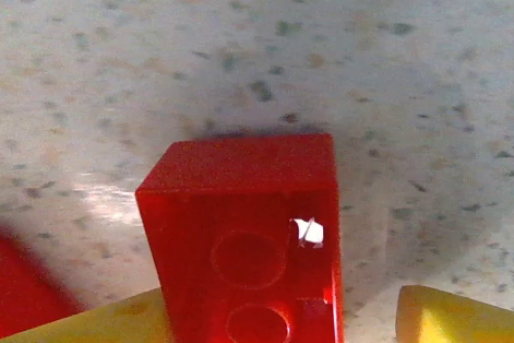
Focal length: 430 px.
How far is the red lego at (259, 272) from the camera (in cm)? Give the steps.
Actual size ≈ 3.0 cm
Edges: (159, 276), (339, 269)
Size in the image = √((339 − 159)² + (276 − 269)²) = 180 px
Distance from the camera = focal length × actual size ÷ size in the image = 430 × 3.0 ÷ 180 = 7.2 cm
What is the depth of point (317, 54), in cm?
7.9
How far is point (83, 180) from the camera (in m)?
0.094
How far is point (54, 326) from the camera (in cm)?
7.2
